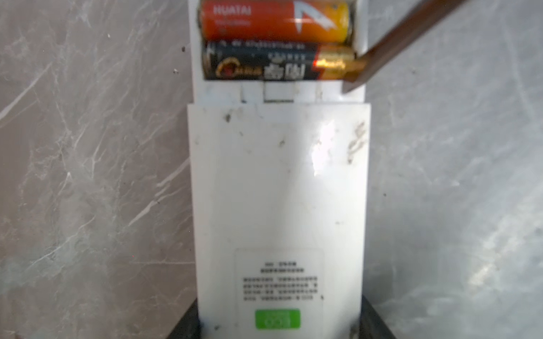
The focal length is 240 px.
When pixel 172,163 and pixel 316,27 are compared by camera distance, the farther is pixel 172,163.
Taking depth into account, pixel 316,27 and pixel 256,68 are 2 centimetres apart.
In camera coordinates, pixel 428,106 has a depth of 7 centimetres.
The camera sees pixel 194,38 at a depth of 7 centimetres.
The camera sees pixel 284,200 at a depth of 7 centimetres.
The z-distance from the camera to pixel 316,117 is 7 centimetres.
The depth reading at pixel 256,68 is 7 centimetres.
